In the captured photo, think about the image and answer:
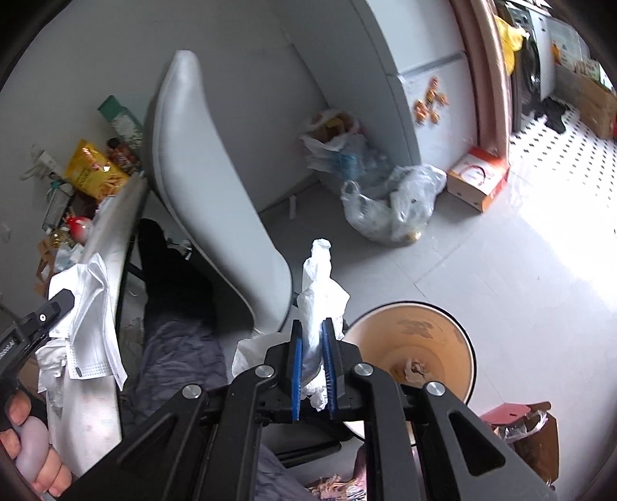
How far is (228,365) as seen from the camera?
1.395 feet

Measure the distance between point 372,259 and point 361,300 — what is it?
6.80 inches

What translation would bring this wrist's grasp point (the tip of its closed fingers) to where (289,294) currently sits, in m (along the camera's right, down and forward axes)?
(-0.045, 0.034, 0.420)

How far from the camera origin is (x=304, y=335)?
106 mm

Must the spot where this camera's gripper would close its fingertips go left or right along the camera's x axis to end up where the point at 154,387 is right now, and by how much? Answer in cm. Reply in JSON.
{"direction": "left", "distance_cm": 20.6}

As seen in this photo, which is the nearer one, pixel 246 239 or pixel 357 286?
pixel 246 239

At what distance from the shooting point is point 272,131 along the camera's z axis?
987 millimetres

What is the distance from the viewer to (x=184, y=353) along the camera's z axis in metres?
0.320

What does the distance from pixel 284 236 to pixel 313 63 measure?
2.823 feet

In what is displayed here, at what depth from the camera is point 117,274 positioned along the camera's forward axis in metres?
0.269

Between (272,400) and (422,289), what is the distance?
2.683 feet

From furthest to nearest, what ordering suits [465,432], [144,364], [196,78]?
[144,364] → [196,78] → [465,432]

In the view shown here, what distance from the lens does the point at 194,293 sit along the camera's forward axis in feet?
1.677

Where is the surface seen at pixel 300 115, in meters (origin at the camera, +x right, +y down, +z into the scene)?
(-0.037, -0.717, 0.982)

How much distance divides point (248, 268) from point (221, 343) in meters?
0.205

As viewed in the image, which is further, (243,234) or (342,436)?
(342,436)

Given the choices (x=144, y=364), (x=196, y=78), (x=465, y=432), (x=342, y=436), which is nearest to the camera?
(x=465, y=432)

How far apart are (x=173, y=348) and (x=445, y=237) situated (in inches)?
36.87

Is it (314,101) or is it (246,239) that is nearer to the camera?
(246,239)

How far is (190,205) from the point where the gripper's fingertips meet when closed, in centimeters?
22.2

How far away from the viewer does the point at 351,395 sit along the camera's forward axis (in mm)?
69

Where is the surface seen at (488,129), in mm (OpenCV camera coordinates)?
(802, -604, 700)

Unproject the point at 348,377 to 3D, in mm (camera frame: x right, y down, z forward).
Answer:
(14, 40, 77)

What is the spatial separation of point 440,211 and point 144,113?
1.337 metres

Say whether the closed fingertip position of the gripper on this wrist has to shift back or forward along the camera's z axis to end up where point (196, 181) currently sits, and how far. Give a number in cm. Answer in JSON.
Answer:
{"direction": "forward", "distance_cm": 13.0}

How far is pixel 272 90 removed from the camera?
33.17 inches

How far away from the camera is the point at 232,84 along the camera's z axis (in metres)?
0.757
